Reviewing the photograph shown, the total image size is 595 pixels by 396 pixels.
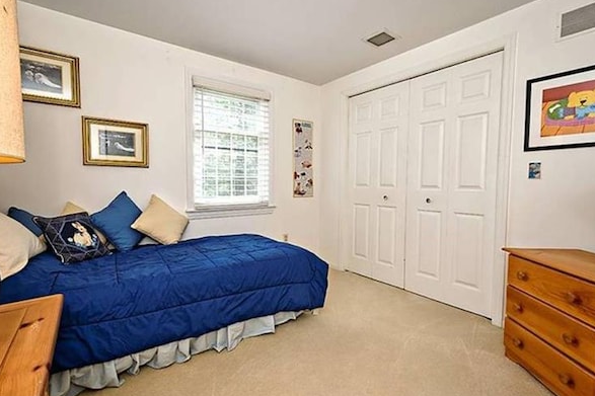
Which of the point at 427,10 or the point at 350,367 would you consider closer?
the point at 350,367

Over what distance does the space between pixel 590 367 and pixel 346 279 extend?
2.33 m

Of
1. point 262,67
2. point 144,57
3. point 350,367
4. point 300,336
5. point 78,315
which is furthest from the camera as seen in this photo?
point 262,67

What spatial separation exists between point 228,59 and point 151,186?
1.57 meters

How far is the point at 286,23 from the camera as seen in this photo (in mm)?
2586

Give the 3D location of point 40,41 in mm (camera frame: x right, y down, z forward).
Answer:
(-1976, -1204, 2354)

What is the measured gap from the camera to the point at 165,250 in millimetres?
2466

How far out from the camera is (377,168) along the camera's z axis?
3528 millimetres

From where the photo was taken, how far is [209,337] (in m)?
2.03

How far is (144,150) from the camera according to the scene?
2.86m

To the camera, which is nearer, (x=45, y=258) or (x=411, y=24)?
(x=45, y=258)

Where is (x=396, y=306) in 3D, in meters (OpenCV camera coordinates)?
(0.91, 1.00, 2.85)

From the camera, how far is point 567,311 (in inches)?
63.2

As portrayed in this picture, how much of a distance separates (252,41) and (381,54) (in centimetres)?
130

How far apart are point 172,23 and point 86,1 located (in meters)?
0.60

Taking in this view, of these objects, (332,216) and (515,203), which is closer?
(515,203)

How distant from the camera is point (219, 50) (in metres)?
3.09

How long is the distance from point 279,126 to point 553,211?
9.00 ft

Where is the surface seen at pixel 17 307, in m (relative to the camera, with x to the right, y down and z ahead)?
(-1.03, 0.40, 1.12)

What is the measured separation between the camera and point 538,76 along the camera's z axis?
225 cm

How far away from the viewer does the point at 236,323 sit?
2.11 meters

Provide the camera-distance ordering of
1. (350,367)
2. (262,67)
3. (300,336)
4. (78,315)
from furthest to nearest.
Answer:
(262,67) → (300,336) → (350,367) → (78,315)

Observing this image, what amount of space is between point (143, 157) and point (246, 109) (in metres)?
1.27
